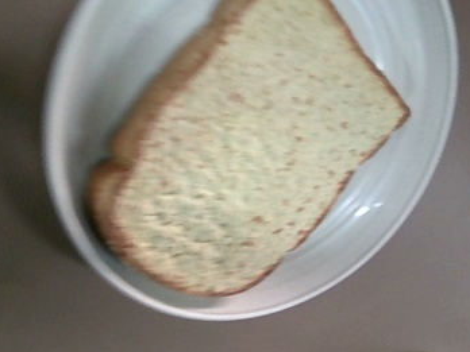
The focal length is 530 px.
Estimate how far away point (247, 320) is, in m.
0.31
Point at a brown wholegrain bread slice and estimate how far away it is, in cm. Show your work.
Location: (235, 153)
Edges: (138, 267), (343, 21)
Size in the image = √((343 - 138)² + (267 - 21)²) = 320 px
True size ≈ 14.1 cm
Distance from the camera = focal length × true size / size in the image = 530 × 14.1 / 320 = 23.4 cm
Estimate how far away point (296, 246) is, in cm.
28.4
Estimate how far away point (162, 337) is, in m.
0.28
